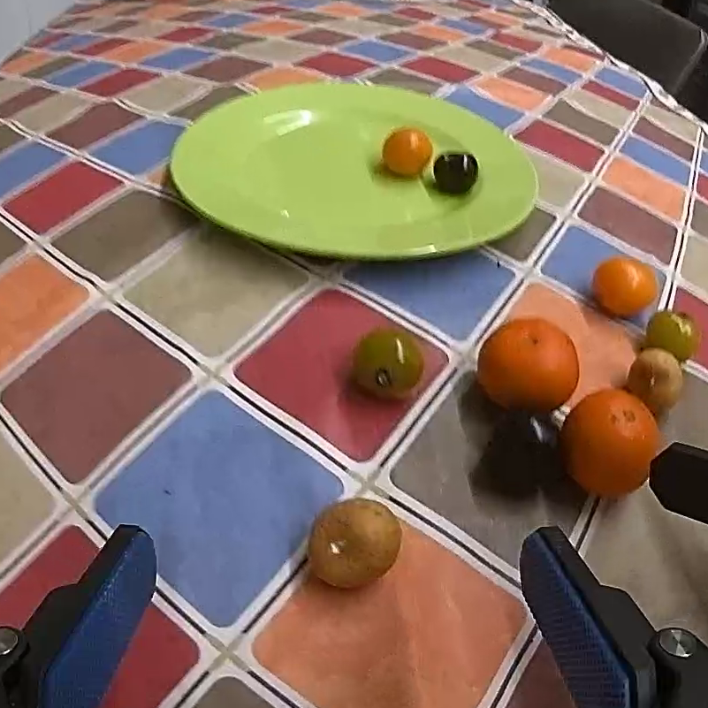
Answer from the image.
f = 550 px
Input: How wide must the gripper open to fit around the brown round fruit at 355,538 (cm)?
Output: 2.7 centimeters
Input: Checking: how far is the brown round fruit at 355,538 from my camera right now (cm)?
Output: 15.2 centimeters
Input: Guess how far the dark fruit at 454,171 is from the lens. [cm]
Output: 28.8 centimeters
